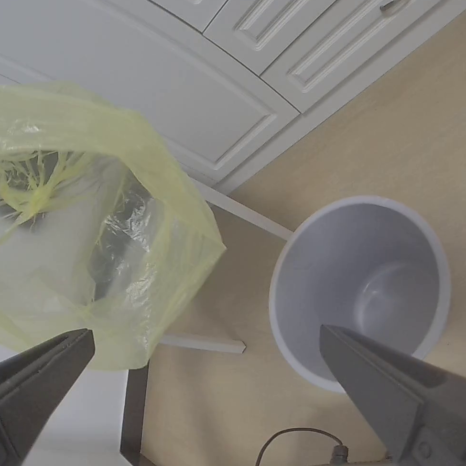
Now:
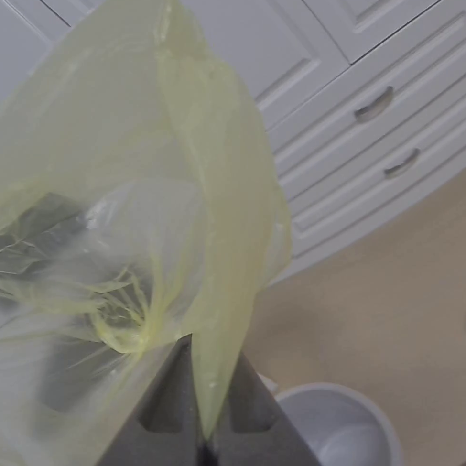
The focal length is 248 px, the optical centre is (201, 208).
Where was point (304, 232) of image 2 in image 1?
[308, 84]
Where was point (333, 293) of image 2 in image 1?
[348, 142]
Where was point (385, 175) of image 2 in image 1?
[382, 12]
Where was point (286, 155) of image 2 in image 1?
[271, 1]
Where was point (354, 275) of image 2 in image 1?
[367, 120]
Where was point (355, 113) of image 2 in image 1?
out of view
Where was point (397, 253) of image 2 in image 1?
[408, 92]
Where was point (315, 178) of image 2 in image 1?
[307, 22]
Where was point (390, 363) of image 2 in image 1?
[415, 198]
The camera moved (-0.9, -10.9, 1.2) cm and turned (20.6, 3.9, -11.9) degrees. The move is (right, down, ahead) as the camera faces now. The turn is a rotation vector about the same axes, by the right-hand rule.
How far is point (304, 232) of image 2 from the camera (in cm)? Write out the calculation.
Same point in image 1: (308, 84)
Lens distortion: too large to triangulate
Estimated depth ≈ 68.1 cm
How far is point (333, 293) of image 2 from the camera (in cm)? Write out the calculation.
Same point in image 1: (348, 142)
Lens distortion: too large to triangulate
Estimated depth ≈ 62.2 cm
